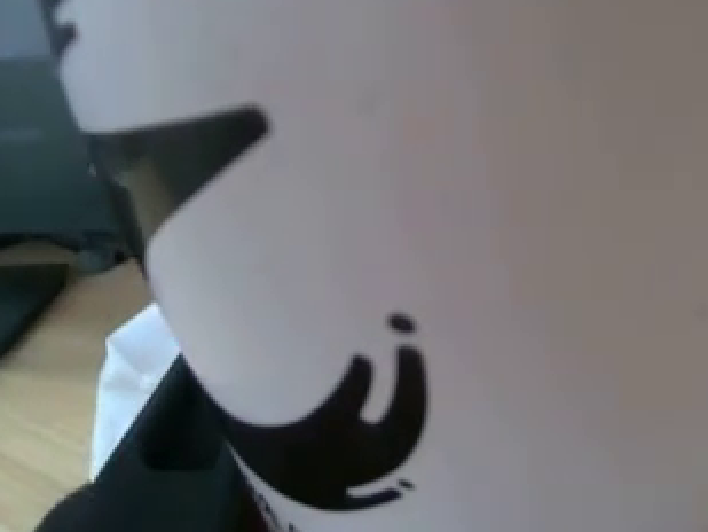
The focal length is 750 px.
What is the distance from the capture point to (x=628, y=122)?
4.2cm

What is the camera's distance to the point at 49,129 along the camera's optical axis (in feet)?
1.472

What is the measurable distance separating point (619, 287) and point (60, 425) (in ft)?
1.543

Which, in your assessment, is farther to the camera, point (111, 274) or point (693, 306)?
point (111, 274)

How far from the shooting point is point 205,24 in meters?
0.046

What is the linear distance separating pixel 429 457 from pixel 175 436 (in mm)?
41

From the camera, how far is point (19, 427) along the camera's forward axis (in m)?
0.471

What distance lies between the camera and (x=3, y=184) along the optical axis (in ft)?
1.523

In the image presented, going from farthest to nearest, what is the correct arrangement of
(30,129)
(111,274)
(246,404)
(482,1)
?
(111,274)
(30,129)
(246,404)
(482,1)

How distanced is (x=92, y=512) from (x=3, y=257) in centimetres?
62.8

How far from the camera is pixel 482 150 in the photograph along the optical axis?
0.146ft

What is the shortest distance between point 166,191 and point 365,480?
0.092 ft

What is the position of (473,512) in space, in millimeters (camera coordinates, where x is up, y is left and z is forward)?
(-20, -10, 61)

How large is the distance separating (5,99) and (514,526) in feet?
1.491

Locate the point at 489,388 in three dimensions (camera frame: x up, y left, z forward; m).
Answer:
(-0.009, -0.010, 0.054)

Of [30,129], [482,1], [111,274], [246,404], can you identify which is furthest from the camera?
[111,274]

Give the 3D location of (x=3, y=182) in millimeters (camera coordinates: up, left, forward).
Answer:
(49, 204, 463)

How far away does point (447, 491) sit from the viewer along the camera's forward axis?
6.0cm

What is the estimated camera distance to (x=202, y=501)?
8.0 centimetres

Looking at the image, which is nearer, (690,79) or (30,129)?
(690,79)

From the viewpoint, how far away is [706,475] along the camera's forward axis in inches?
2.22

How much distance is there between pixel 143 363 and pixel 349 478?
235mm

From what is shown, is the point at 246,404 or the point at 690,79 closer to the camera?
the point at 690,79
